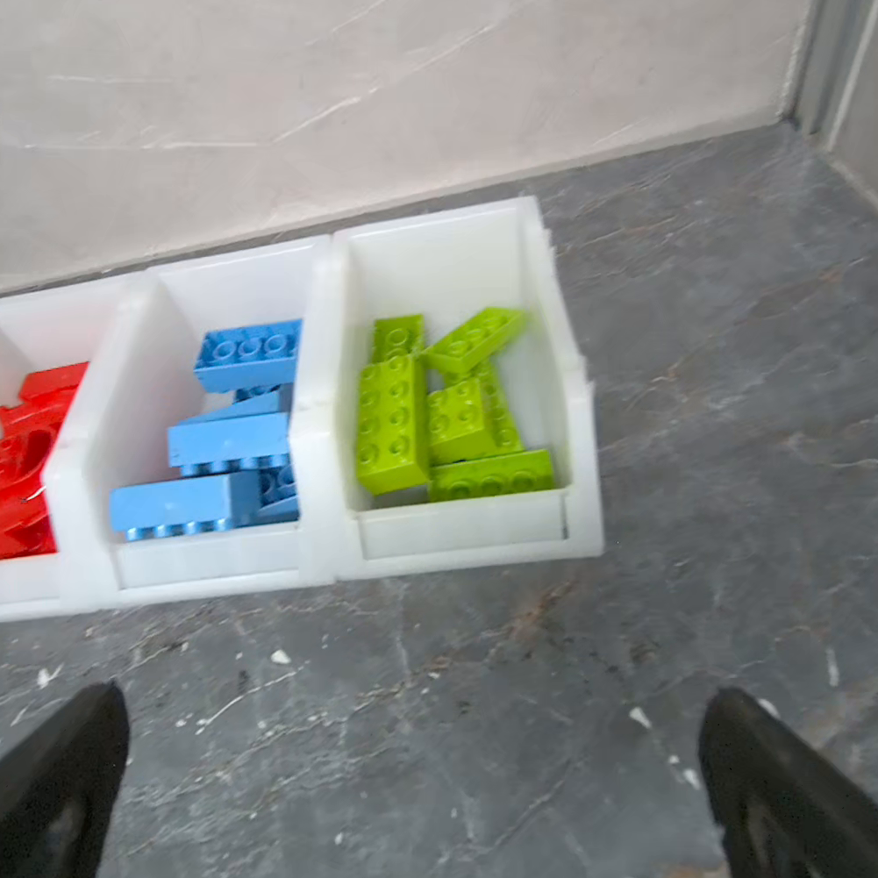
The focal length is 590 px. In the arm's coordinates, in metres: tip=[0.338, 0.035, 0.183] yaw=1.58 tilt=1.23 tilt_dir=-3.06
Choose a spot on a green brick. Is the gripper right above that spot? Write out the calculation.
Green brick: pixel (490, 330)
Where the gripper would land: (500, 856)
Offset right in the picture ≈ 0.020 m
Offset up in the picture ≈ 0.231 m
Picture right, in the arm's axes = (cos(yaw), sin(yaw)) = (cos(1.58), sin(1.58)) = (-0.009, 1.000)
Picture up, in the arm's axes = (-sin(yaw), cos(yaw)) = (-1.000, -0.009)
Move = offset right × picture right + offset up × picture up = 0.020 × (-0.009, 1.000) + 0.231 × (-1.000, -0.009) = (-0.231, 0.018) m
Target = tip + move = (0.338, 0.035) + (-0.231, 0.018) = (0.107, 0.053) m
Length of the move = √((-0.231)² + 0.018²) = 0.232 m
Lined up (within 0.02 m)? 0.232 ≥ 0.02, so no
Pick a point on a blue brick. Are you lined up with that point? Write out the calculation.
Blue brick: pixel (186, 505)
Where the gripper would land: (500, 856)
Offset right in the picture ≈ -0.129 m
Offset up in the picture ≈ 0.120 m
Picture right, in the arm's axes = (cos(yaw), sin(yaw)) = (cos(1.58), sin(1.58)) = (-0.009, 1.000)
Picture up, in the arm's axes = (-sin(yaw), cos(yaw)) = (-1.000, -0.009)
Move = offset right × picture right + offset up × picture up = -0.129 × (-0.009, 1.000) + 0.120 × (-1.000, -0.009) = (-0.119, -0.130) m
Target = tip + move = (0.338, 0.035) + (-0.119, -0.130) = (0.219, -0.095) m
Length of the move = √((-0.119)² + (-0.130)²) = 0.176 m
Lined up (within 0.02 m)? 0.176 ≥ 0.02, so no
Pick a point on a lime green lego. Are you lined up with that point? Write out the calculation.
Lime green lego: pixel (391, 451)
Where the gripper would land: (500, 856)
Offset right in the picture ≈ -0.033 m
Offset up in the picture ≈ 0.138 m
Picture right, in the arm's axes = (cos(yaw), sin(yaw)) = (cos(1.58), sin(1.58)) = (-0.009, 1.000)
Picture up, in the arm's axes = (-sin(yaw), cos(yaw)) = (-1.000, -0.009)
Move = offset right × picture right + offset up × picture up = -0.033 × (-0.009, 1.000) + 0.138 × (-1.000, -0.009) = (-0.138, -0.034) m
Target = tip + move = (0.338, 0.035) + (-0.138, -0.034) = (0.200, 0.001) m
Length of the move = √((-0.138)² + (-0.034)²) = 0.142 m
Lined up (within 0.02 m)? 0.142 ≥ 0.02, so no
